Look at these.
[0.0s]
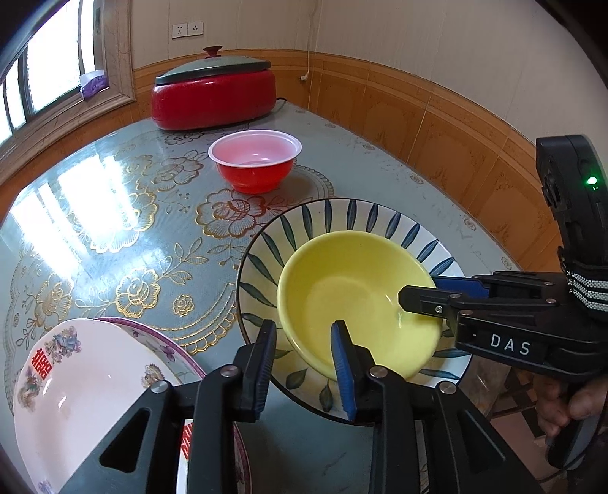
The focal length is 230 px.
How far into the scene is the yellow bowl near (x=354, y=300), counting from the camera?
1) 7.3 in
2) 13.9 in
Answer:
1
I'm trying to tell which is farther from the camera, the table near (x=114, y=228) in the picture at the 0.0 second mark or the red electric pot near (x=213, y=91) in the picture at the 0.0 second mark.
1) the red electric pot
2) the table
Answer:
1
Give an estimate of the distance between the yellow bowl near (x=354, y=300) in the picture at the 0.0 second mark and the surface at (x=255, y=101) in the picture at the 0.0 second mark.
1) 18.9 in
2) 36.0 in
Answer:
1
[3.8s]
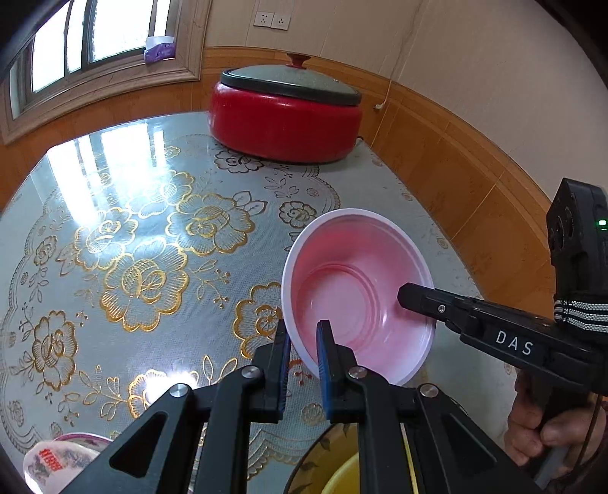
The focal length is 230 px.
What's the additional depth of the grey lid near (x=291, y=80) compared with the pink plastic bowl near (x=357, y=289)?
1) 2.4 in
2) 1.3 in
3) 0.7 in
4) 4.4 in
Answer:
4
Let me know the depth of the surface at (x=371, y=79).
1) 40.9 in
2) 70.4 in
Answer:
1
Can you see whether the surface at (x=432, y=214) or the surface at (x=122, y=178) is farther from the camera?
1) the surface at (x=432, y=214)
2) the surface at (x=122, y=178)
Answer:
1
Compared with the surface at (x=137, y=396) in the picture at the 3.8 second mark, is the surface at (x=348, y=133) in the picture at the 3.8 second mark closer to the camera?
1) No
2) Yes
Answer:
1
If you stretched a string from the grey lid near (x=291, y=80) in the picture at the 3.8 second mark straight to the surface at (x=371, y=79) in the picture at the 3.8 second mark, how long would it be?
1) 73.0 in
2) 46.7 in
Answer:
2
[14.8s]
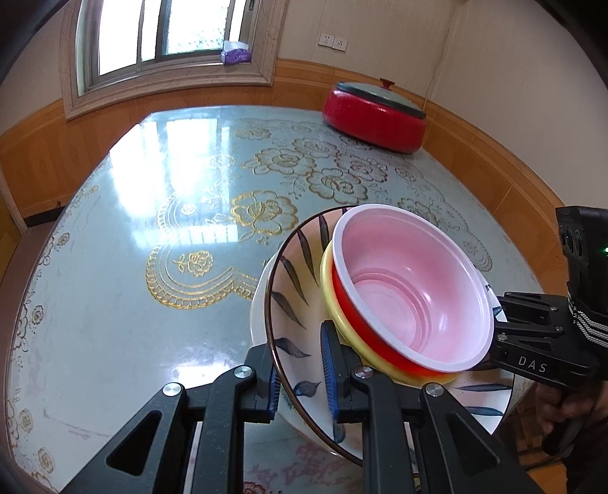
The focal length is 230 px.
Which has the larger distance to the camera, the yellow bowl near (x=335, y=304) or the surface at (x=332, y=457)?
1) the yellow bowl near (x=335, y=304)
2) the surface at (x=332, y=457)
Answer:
2
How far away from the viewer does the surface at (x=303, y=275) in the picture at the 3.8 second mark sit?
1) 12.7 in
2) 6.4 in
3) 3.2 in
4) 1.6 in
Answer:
2
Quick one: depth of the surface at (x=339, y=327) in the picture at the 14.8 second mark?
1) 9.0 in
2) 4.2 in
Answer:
2
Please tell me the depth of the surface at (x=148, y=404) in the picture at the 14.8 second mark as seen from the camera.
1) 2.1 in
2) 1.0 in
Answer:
1
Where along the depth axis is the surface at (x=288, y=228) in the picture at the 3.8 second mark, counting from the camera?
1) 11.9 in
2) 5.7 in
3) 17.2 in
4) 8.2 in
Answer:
1
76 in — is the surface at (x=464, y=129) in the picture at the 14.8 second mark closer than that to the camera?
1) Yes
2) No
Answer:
1
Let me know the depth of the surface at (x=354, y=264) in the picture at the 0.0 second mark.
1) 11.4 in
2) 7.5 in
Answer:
2
